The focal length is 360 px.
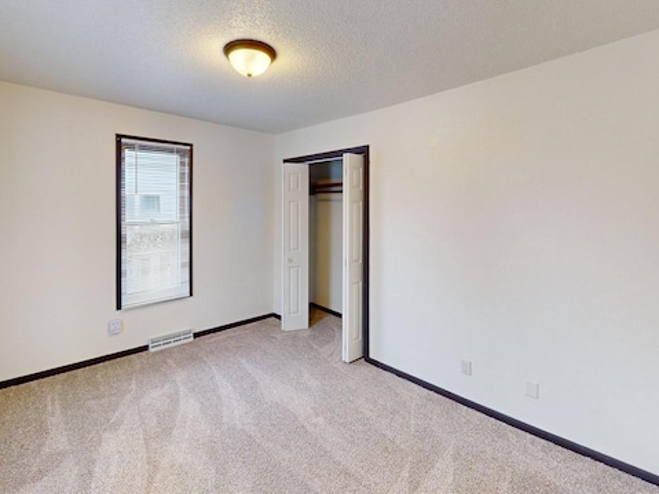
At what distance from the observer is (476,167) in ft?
9.22

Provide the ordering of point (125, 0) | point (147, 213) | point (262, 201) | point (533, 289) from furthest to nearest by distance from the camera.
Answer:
point (262, 201) → point (147, 213) → point (533, 289) → point (125, 0)

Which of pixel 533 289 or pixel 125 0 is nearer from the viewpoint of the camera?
pixel 125 0

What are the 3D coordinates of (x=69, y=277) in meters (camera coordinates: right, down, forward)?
(-2.33, 0.27, 2.90)

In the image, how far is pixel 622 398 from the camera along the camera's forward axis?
89.9 inches

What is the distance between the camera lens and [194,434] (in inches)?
88.1

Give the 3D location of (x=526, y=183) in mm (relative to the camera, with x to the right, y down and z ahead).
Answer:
(1304, -428, 2589)

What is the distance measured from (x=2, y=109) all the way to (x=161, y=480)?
2.95 m

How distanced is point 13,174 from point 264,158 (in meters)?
2.64

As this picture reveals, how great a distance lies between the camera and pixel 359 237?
3.59 meters

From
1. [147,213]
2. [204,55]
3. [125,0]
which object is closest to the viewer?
[125,0]

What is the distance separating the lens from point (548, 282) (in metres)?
2.52

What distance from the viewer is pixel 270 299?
4.72 meters

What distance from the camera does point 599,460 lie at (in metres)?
2.33

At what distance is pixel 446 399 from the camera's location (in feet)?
9.70

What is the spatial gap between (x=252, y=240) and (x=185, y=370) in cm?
184

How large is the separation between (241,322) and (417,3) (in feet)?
12.1

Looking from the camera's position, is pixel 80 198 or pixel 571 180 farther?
pixel 80 198

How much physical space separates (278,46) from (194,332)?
121 inches

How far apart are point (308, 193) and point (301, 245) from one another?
2.19 feet

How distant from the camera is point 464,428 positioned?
2564 millimetres

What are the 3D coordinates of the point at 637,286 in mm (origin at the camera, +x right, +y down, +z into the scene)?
(1693, 222, 2217)
